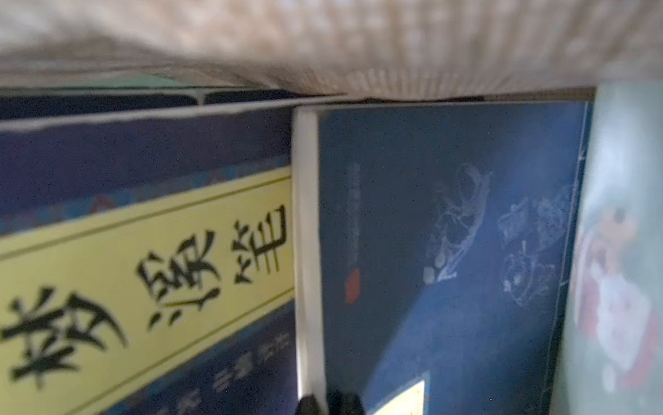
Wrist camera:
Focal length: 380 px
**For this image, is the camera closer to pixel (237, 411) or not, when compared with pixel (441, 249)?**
Yes.

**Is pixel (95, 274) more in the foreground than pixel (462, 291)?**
Yes.

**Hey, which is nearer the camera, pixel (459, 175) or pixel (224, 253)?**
Pixel (224, 253).

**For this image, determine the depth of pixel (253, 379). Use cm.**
8.6 cm.

